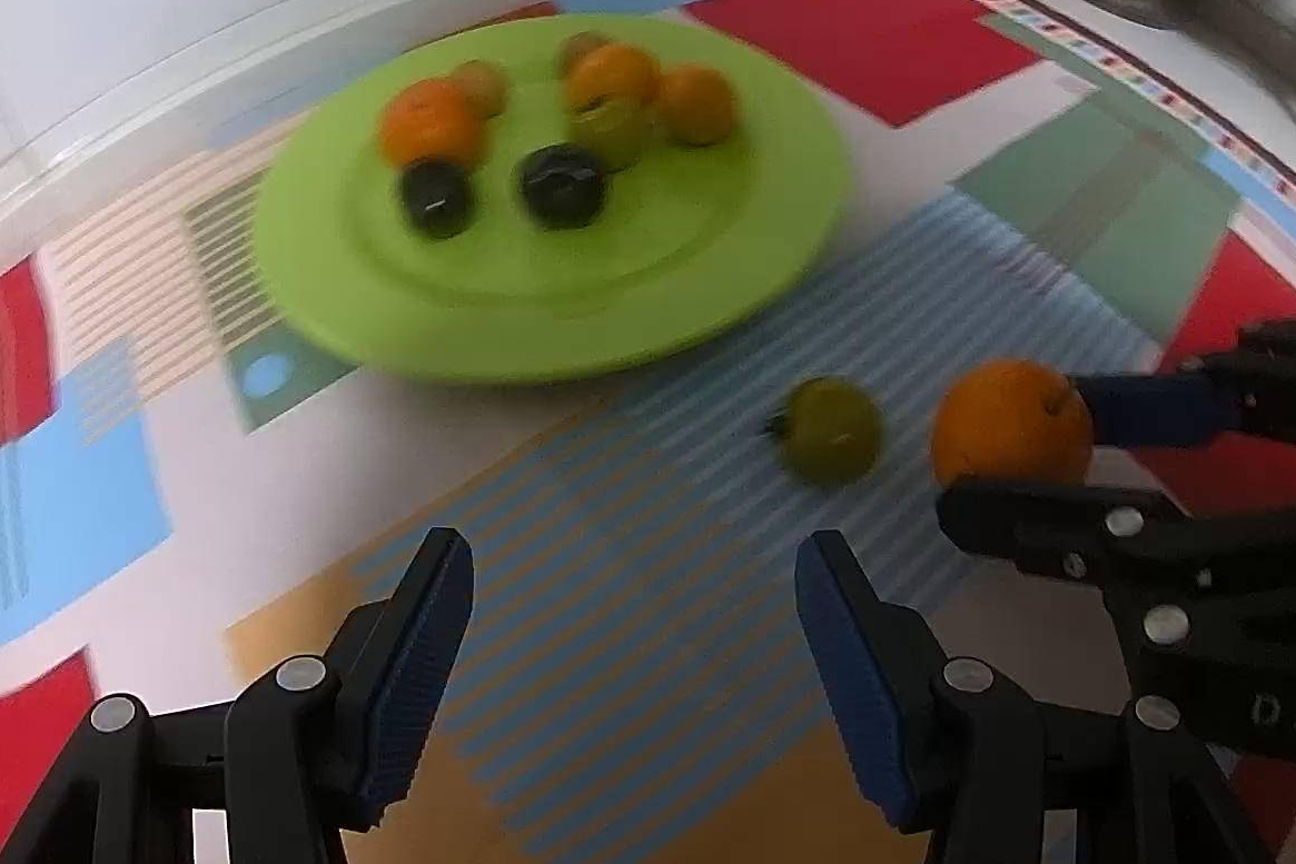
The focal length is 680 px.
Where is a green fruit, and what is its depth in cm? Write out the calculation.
Pixel: (829, 429)
Opposite edges: (788, 472), (868, 393)
Apparent span = √((868 - 788)² + (472 - 393)²) = 112 px
True span ≈ 2.8 cm
Depth = focal length × true span / apparent span = 680 × 2.8 / 112 = 17.0 cm
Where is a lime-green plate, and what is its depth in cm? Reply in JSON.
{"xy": [754, 282], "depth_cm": 19.2}
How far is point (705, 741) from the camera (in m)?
0.14
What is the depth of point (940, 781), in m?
0.06
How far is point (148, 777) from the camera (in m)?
0.06
